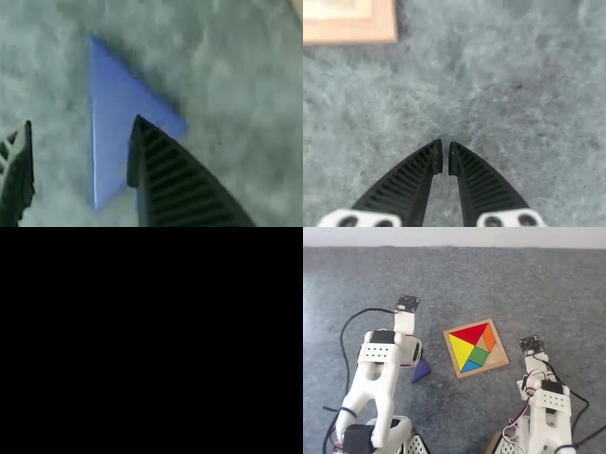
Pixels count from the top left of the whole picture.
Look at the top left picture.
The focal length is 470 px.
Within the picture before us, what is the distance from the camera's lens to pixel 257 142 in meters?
0.185

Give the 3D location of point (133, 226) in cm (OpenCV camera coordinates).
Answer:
(-0.7, 4.4, 19.0)

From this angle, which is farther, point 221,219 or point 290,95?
point 290,95

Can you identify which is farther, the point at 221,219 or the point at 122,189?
the point at 122,189

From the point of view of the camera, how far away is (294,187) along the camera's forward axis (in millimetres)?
192

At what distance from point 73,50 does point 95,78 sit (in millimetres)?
14

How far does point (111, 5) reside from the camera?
163 millimetres

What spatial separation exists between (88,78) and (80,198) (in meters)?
0.048

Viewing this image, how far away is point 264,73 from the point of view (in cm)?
17.7

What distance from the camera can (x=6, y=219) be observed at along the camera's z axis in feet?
0.319

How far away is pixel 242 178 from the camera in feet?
0.619

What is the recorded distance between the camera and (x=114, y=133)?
0.552 feet

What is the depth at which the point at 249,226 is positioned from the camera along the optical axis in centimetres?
9.5

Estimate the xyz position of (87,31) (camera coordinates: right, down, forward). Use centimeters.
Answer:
(-2.2, -2.9, 16.4)

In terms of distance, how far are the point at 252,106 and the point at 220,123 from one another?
0.013 metres

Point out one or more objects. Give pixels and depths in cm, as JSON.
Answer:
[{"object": "blue triangle", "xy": [115, 101], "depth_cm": 16.5}]

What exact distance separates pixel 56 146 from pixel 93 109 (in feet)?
0.076
